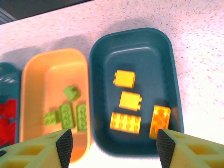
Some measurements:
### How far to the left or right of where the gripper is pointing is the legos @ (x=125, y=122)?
right: 1.0 inches

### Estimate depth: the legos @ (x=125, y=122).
11.6 inches

